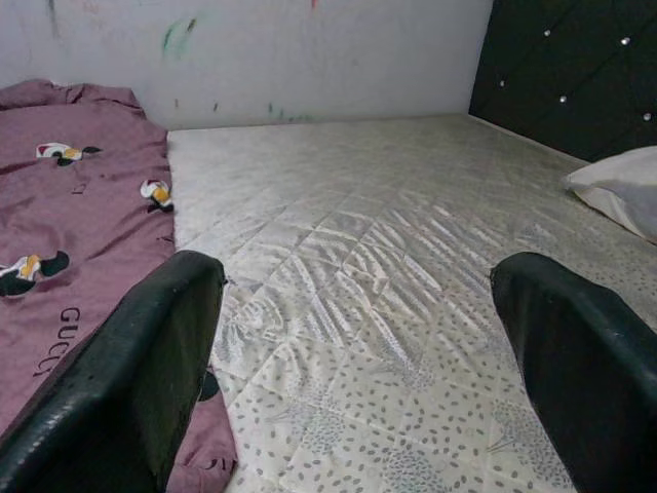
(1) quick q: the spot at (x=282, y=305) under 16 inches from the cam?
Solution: nope
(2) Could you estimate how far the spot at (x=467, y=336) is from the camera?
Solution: 24.6 inches
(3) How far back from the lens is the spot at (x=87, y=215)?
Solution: 31.3 inches
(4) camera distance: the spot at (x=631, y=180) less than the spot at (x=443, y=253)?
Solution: nope
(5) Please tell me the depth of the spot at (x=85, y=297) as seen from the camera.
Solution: 23.8 inches
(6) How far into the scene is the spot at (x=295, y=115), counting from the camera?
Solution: 58.9 inches
